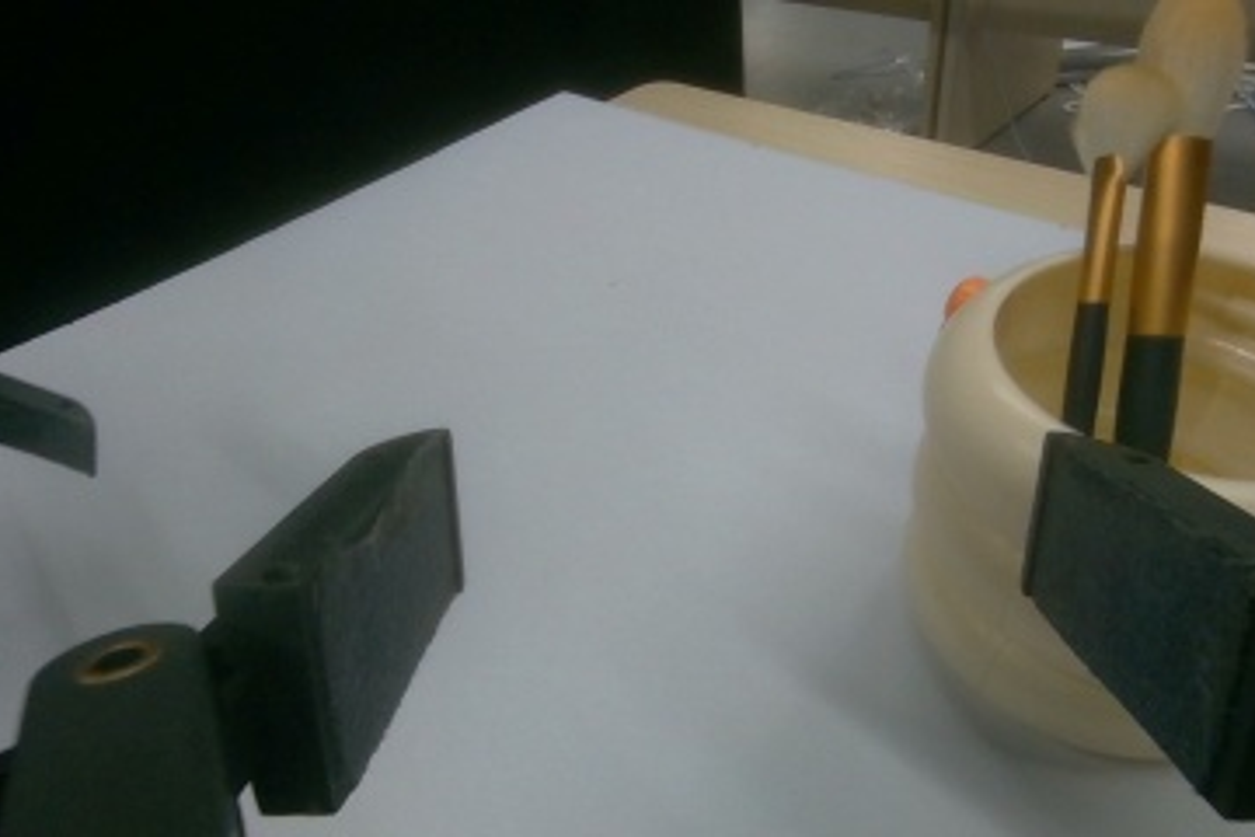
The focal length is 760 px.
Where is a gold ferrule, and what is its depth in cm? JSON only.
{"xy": [1169, 242], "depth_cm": 17.5}
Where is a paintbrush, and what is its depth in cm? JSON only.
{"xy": [1193, 40], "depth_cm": 16.4}
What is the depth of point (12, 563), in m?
0.293
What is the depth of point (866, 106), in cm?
197.9
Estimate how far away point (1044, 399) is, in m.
0.216
